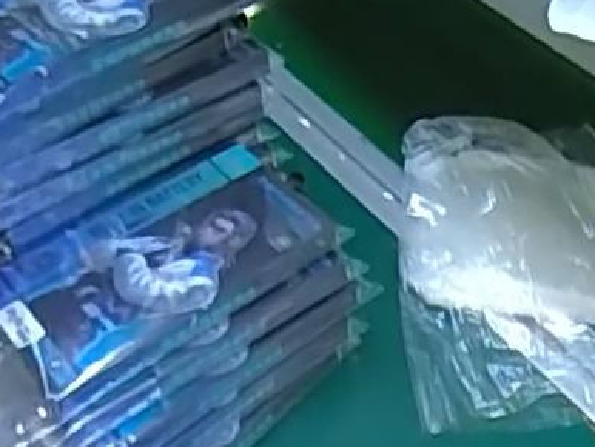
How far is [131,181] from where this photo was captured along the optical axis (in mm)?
577

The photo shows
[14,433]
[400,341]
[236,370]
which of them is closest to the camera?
[14,433]

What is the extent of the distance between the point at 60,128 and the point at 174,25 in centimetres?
8.0

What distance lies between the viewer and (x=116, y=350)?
1.646 feet

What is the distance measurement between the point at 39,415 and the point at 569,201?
1.062ft

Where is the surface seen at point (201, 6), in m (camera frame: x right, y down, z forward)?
(-0.051, -0.115, 0.533)

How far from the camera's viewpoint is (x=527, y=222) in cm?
62.0

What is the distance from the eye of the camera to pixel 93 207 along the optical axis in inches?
22.43

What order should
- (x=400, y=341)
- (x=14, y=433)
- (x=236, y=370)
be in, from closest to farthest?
(x=14, y=433)
(x=236, y=370)
(x=400, y=341)

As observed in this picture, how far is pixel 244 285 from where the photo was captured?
0.527 meters

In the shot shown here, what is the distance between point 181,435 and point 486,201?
243 mm

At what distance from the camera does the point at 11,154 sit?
528mm

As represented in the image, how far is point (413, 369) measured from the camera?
1.923ft

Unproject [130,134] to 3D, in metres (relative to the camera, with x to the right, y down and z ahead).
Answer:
(-0.091, -0.049, 0.561)

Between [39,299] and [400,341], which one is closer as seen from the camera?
[39,299]

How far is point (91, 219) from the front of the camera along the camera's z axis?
558 mm

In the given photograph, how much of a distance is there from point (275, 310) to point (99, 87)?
15.2 cm

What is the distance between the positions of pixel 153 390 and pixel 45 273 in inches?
3.42

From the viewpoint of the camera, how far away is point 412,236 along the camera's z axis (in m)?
0.654

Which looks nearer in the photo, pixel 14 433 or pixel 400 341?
pixel 14 433

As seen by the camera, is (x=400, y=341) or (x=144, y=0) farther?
(x=400, y=341)

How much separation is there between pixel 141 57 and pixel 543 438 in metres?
0.302

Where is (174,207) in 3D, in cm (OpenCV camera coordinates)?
(-6.8, -0.9, 57.2)
